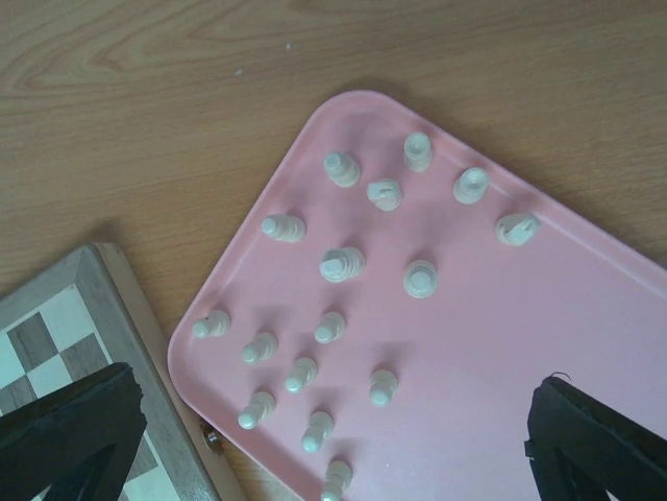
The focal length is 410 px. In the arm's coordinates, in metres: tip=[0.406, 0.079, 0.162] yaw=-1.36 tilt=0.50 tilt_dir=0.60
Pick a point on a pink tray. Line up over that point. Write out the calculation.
Pink tray: at (570, 302)
Going straight down, the gripper lands at: (390, 310)
Offset right in the picture ≈ 0.098 m
Offset up in the picture ≈ 0.007 m
Picture right, in the arm's axes = (cos(yaw), sin(yaw)) = (cos(-1.36), sin(-1.36)) = (0.209, -0.978)
Picture up, in the arm's axes = (-sin(yaw), cos(yaw)) = (0.978, 0.209)
Move = offset right × picture right + offset up × picture up = 0.098 × (0.209, -0.978) + 0.007 × (0.978, 0.209) = (0.027, -0.094) m
Target = tip + move = (0.406, 0.079) + (0.027, -0.094) = (0.433, -0.015) m
Length of the move = √(0.027² + (-0.094)²) = 0.098 m
Lined up already (within 0.02 m)? 0.098 ≥ 0.02, so no
